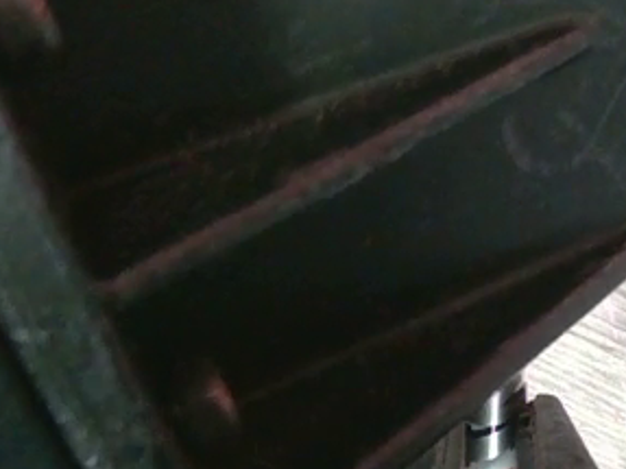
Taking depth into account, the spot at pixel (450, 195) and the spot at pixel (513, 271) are 1.1 centimeters apart.
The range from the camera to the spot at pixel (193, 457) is 7.0 centimeters.
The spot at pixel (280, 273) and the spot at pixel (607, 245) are 3.2 centimeters apart.
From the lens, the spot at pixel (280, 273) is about 7.4 centimeters away.
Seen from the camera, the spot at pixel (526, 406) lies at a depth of 12.5 centimeters.
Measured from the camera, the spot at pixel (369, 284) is 7.8 centimeters away.
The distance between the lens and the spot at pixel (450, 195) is 7.9 centimeters.
